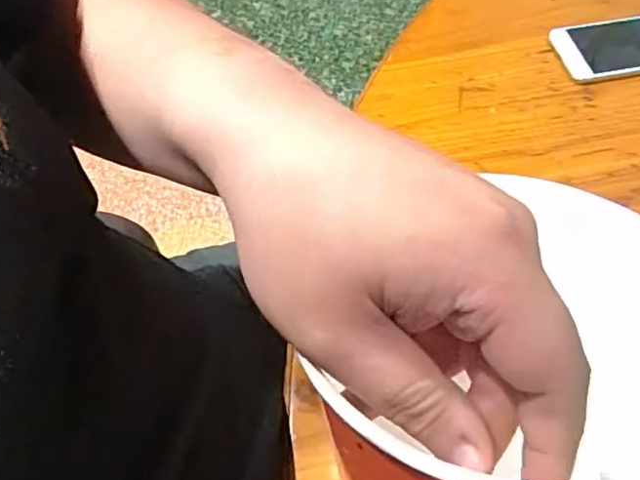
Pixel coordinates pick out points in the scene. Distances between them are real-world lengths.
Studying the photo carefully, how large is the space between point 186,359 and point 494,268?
7.11 inches

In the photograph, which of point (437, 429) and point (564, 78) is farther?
point (564, 78)

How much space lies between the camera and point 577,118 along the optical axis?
1.483 feet

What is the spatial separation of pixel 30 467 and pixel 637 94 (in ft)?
1.600

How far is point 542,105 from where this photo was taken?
1.513 feet

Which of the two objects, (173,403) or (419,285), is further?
(173,403)

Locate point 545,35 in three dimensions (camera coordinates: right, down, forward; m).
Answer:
(0.199, -0.180, 0.497)

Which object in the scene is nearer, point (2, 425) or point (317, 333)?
point (317, 333)

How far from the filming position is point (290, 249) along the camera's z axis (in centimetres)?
17.1

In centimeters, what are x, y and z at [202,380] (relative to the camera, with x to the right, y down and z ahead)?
(-5.7, 6.9, 28.5)

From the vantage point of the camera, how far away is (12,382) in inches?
10.27

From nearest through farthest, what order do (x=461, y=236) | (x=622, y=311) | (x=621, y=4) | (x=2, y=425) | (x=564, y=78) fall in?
(x=461, y=236) < (x=622, y=311) < (x=2, y=425) < (x=564, y=78) < (x=621, y=4)

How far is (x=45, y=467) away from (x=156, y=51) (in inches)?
7.32

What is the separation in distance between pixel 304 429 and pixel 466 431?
0.185m

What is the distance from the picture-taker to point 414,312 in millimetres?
160

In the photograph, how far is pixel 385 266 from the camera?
6.14 inches

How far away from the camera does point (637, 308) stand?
0.664 feet

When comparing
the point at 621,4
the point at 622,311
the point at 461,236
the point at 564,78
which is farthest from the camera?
the point at 621,4

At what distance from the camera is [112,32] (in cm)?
26.7

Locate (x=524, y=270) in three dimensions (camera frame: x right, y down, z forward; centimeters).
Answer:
(5.5, 0.8, 15.4)

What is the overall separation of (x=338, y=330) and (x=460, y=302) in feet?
0.119

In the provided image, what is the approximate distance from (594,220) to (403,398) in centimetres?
13.1

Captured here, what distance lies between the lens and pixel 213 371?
0.944 feet
